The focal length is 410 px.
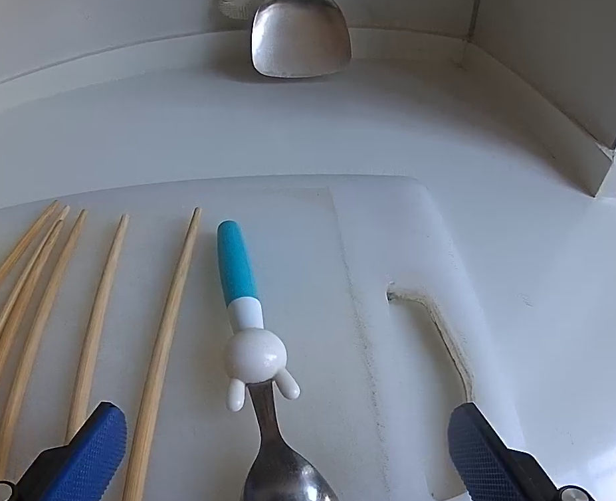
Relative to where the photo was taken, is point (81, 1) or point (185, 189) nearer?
point (185, 189)

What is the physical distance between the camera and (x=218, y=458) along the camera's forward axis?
5.00 inches

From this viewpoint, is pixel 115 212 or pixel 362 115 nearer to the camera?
pixel 115 212

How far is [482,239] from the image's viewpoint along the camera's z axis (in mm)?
228

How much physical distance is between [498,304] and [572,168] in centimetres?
20.3

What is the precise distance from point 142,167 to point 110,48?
245 millimetres

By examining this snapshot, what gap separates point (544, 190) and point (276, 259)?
22.1 cm

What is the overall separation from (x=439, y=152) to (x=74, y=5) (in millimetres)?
415

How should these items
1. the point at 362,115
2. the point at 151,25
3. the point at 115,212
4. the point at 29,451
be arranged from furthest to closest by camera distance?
the point at 151,25, the point at 362,115, the point at 115,212, the point at 29,451

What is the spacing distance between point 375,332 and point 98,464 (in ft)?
0.395

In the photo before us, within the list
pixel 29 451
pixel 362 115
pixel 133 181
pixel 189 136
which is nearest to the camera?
pixel 29 451

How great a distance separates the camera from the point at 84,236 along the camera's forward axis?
204 mm

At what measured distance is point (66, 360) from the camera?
149 mm

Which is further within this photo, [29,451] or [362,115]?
[362,115]

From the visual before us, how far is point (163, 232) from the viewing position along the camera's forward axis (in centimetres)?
20.6

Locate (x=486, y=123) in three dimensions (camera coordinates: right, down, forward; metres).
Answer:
(0.166, -0.122, 0.342)

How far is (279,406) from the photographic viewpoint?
14.3 cm

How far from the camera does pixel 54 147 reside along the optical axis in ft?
0.977

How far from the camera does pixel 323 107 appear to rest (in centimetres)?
33.5

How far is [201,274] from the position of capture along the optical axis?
0.186 meters

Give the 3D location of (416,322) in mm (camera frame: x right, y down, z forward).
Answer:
(48, 31, 174)

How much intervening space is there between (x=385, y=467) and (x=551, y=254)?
0.176 m

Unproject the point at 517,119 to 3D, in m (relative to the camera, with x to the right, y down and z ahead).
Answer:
(0.214, -0.140, 0.365)
